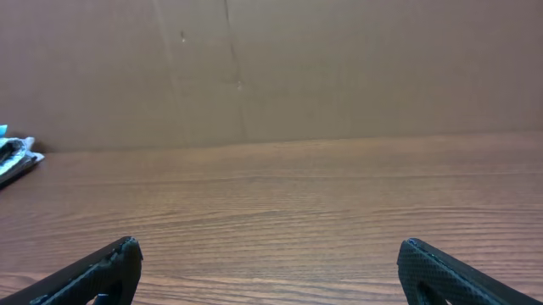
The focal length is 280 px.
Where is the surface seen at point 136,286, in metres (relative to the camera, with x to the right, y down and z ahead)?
(-0.046, 0.046, 0.093)

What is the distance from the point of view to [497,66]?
52.3 cm

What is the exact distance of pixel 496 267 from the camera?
287mm

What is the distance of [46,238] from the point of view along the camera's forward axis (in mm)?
408

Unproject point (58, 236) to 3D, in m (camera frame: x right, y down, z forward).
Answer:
(-0.317, 0.129, 0.409)

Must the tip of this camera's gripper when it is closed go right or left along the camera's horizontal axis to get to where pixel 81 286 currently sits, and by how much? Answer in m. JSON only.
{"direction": "left", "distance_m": 0.045}

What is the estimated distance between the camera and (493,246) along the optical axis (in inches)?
12.30

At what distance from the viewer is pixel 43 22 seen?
586mm

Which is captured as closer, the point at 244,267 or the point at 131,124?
the point at 244,267

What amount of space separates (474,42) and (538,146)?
224 mm

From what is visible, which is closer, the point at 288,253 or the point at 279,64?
the point at 288,253

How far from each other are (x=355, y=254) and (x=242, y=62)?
1.407ft

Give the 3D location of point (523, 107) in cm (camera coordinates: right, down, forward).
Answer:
(51.2, -8.9, 54.9)

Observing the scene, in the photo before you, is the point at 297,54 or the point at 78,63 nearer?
the point at 297,54

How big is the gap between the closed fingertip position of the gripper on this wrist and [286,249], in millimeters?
263

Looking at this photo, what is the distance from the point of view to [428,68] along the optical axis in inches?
21.21

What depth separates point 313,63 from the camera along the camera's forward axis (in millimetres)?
560

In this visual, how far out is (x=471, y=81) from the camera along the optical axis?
0.540 m

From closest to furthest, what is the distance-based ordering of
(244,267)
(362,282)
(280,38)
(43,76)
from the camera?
(362,282) → (244,267) → (280,38) → (43,76)

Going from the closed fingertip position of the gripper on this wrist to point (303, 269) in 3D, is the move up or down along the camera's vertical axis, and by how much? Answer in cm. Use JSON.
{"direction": "down", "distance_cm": 10.0}

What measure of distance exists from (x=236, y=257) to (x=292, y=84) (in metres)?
0.377

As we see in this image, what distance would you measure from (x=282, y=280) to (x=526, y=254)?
269mm

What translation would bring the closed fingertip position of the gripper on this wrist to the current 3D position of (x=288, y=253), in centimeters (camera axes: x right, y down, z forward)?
(2.4, 9.0, 24.0)

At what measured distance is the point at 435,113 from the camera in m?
0.574

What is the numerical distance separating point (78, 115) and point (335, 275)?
700mm

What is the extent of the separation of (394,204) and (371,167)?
111mm

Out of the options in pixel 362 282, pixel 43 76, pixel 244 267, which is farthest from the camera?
pixel 43 76
